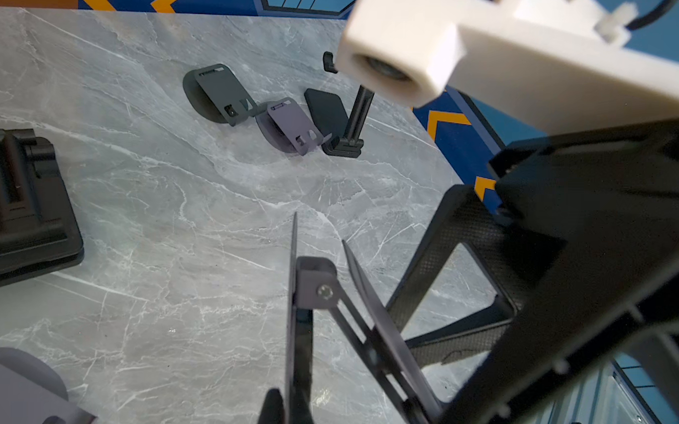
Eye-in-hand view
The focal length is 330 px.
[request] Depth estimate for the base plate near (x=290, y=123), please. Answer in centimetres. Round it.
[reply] I'd say 44 centimetres.
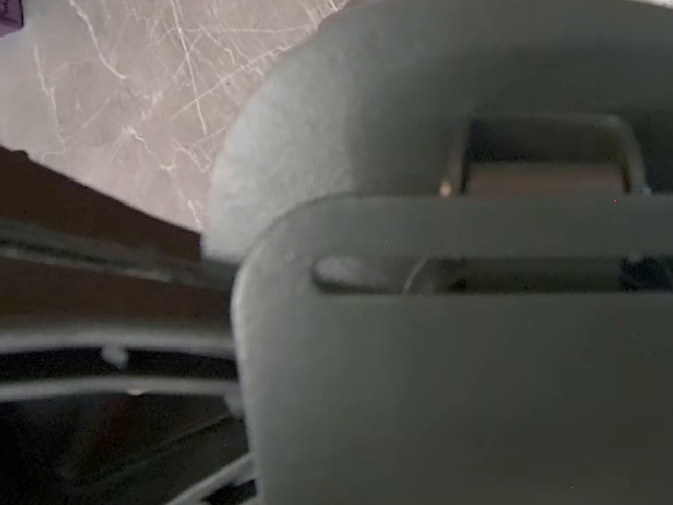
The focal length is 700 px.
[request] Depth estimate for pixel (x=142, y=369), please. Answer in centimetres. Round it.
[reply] I'd say 9 centimetres.
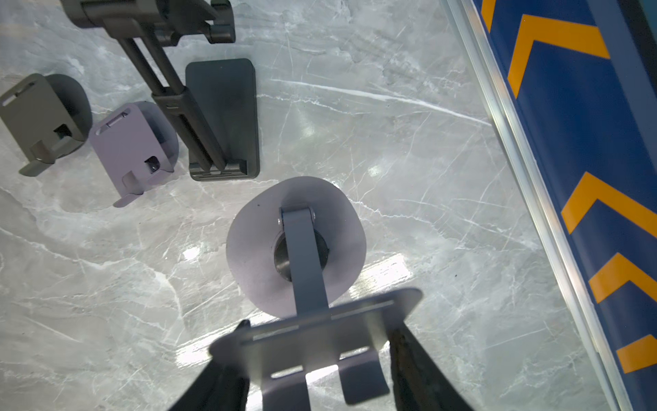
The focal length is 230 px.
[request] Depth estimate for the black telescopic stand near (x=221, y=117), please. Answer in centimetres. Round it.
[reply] I'd say 24 centimetres.
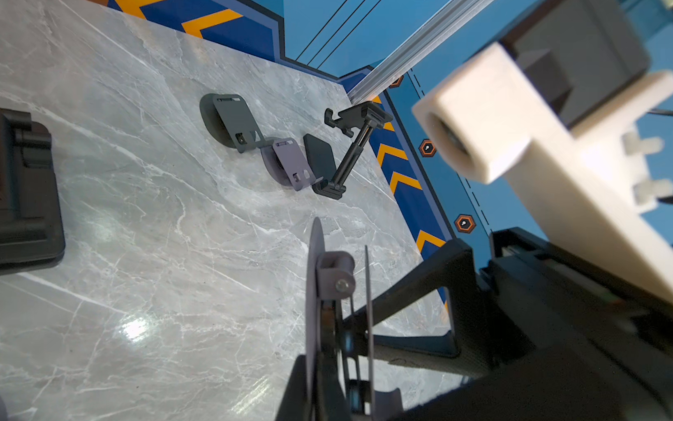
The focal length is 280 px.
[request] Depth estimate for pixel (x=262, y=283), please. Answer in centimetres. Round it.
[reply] I'd say 32 centimetres.
